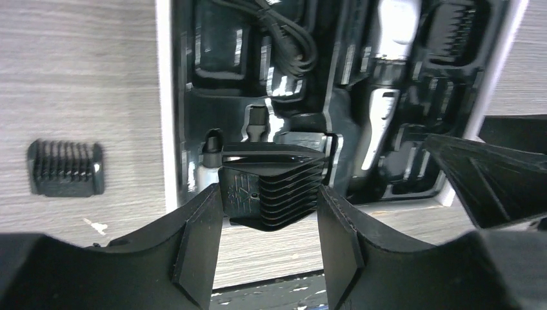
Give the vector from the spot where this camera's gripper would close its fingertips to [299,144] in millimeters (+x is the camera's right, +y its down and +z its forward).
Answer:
(24, -27, 68)

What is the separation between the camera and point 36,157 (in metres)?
0.207

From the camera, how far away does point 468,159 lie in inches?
8.16

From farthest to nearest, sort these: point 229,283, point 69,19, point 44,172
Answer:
point 229,283 → point 44,172 → point 69,19

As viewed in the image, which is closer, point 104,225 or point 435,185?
point 104,225

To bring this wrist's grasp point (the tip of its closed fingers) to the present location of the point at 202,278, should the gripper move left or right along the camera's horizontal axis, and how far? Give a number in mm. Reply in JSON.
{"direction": "left", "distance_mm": 24}

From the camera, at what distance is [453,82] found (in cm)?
24.2

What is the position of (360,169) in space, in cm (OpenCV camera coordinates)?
(7.7, 1.2, 24.9)

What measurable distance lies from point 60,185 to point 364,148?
249mm

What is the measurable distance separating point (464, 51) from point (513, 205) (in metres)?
0.130

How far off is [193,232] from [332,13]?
178 mm

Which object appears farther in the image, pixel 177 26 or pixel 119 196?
pixel 119 196

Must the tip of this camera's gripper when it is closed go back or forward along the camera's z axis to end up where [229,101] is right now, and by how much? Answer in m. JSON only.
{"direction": "forward", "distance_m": 0.038}

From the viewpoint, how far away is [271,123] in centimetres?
20.4

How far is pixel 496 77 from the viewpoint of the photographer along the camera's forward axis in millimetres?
241

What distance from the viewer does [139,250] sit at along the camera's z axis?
0.058m

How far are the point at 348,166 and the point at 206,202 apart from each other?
159 millimetres

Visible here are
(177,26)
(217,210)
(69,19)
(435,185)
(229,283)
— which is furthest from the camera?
(229,283)

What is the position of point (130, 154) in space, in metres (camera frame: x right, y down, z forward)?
(-0.120, -0.001, 0.233)

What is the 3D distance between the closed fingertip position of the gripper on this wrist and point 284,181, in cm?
1.7

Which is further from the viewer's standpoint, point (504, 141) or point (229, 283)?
point (229, 283)

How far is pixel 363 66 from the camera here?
8.28 inches

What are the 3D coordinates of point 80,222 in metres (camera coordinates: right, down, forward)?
(-0.170, 0.059, 0.243)

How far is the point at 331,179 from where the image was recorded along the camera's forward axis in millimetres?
240

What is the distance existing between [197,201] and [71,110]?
163 mm

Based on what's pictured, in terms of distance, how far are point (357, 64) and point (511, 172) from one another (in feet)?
0.421

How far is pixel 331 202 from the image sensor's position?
111mm
